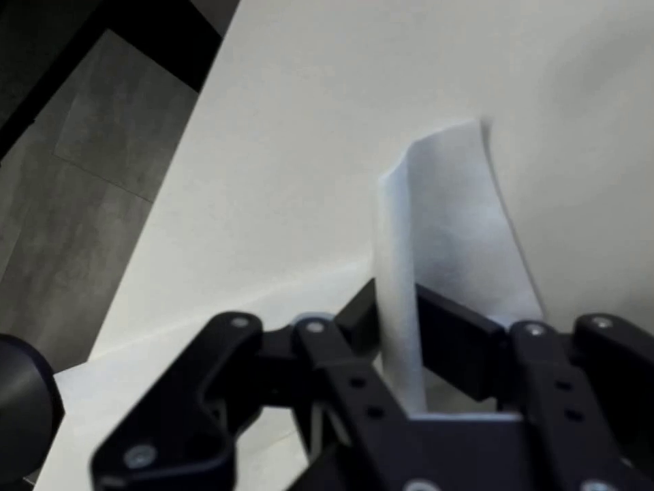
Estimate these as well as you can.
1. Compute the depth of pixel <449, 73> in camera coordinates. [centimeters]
About 17.3 cm.
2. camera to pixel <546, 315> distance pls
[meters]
About 0.171 m.
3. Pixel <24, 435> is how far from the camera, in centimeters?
About 114.5 cm.
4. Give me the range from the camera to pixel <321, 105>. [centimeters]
About 17.8 cm.
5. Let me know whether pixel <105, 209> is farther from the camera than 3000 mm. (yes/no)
No.
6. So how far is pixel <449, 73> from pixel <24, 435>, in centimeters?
About 133.6 cm.
